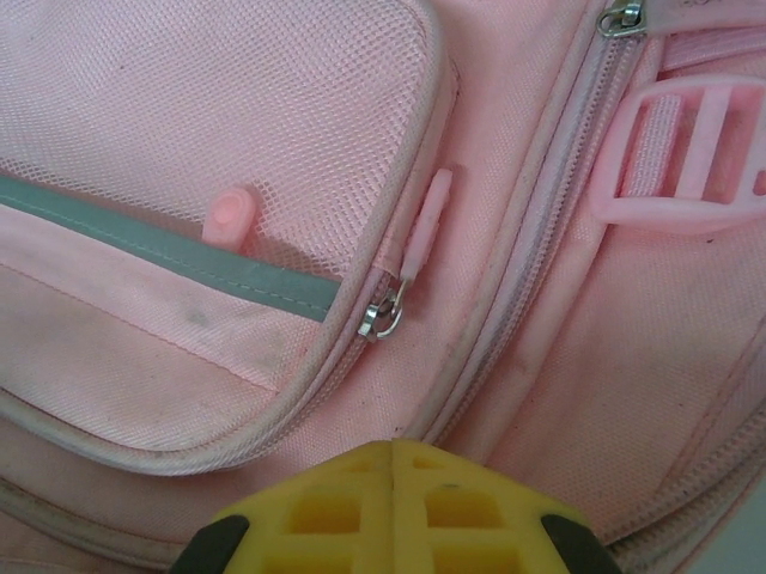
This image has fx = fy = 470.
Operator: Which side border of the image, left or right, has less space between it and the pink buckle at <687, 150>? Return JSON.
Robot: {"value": "right"}
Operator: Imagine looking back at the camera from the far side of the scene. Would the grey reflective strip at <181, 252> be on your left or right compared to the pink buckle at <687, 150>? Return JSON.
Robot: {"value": "right"}
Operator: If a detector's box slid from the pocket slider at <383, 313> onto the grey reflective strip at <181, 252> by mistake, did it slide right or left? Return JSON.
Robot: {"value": "left"}
